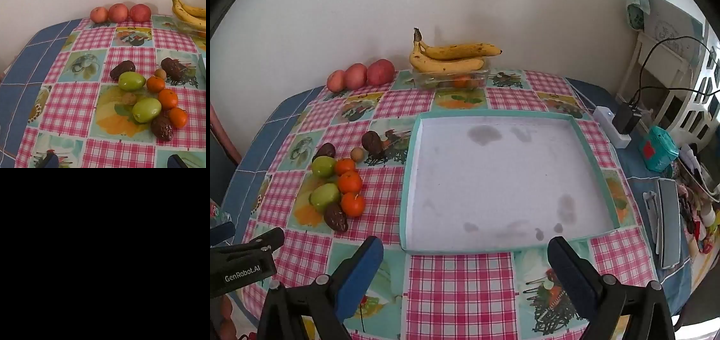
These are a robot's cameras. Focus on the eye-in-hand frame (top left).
[INFO] the spot at (41, 19) distance to camera: 24 inches
[INFO] camera depth of the spot at (122, 29): 16 inches
[INFO] depth to the spot at (46, 165): 3 inches
